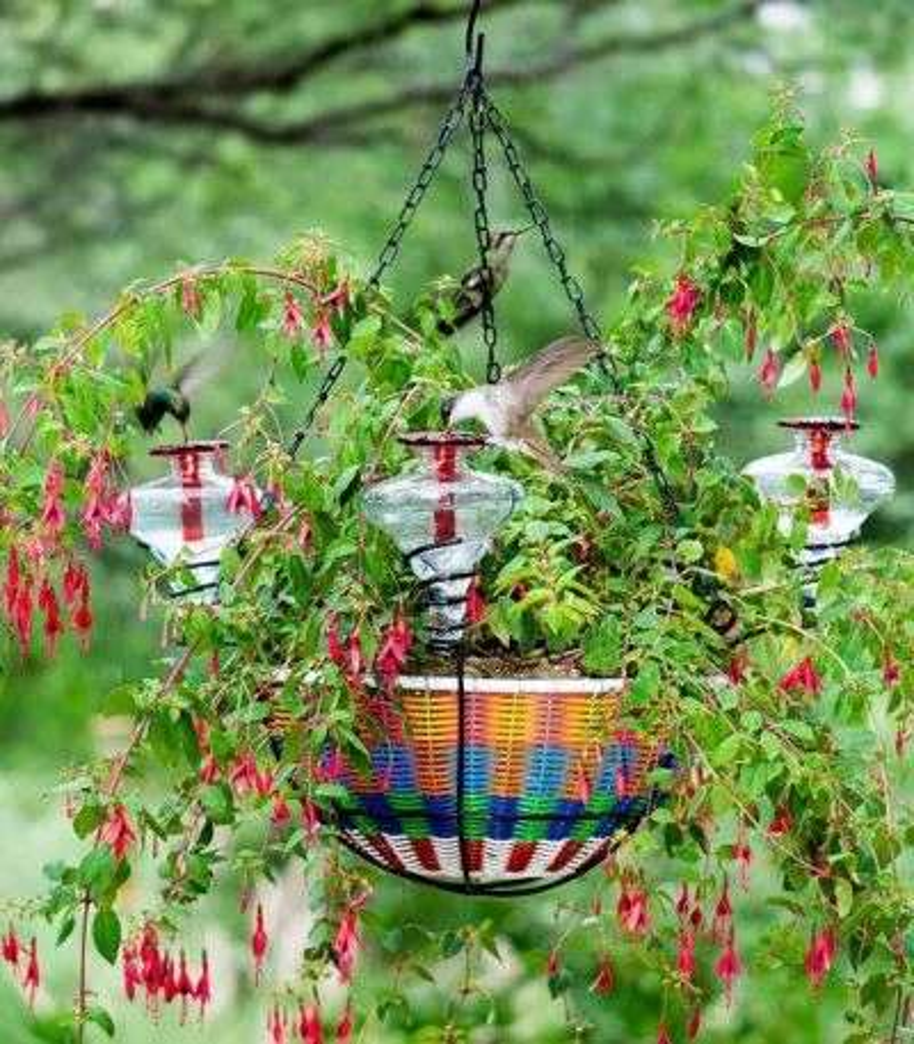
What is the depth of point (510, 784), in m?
4.61
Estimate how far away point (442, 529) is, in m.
4.55
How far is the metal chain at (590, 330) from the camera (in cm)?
469.6
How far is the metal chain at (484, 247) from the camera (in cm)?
475.1
